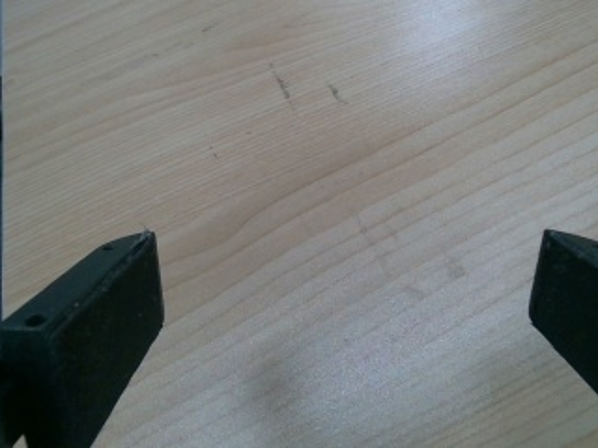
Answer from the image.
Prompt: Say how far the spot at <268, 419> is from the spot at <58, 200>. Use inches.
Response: 5.5 inches

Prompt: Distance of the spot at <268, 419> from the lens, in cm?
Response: 12.5 centimetres

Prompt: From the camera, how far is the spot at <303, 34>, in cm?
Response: 21.4 centimetres

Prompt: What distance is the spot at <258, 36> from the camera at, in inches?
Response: 8.7 inches

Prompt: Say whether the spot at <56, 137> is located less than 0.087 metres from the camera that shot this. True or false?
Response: false

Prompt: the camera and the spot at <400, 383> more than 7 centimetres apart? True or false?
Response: true

